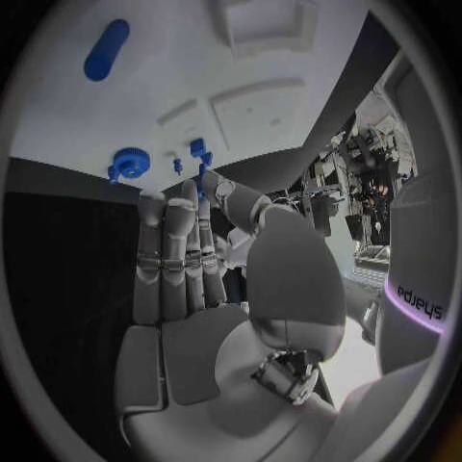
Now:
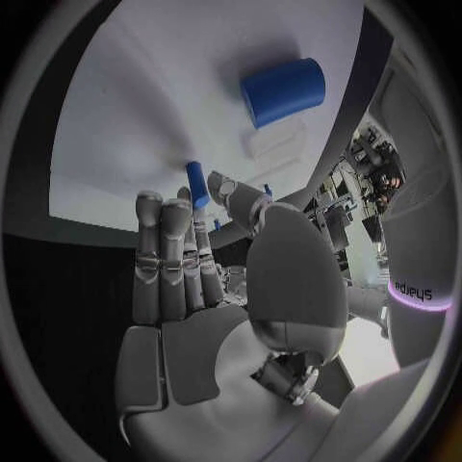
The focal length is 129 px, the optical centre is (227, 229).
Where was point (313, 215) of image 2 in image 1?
[298, 197]
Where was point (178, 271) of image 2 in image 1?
moved
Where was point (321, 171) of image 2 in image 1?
[324, 131]
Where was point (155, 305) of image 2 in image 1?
on the gripper
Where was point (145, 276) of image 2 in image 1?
on the gripper
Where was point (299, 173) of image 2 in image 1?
[297, 116]
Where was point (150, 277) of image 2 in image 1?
on the gripper
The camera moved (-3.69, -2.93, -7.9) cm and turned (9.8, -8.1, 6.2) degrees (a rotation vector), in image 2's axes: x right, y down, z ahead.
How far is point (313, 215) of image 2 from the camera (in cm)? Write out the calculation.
In image 1: (298, 197)
Lens distortion: too large to triangulate
Estimated depth ~ 111.8 cm
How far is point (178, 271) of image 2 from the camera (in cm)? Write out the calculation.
In image 1: it moved, so can't triangulate
Estimated depth ~ 8.0 cm
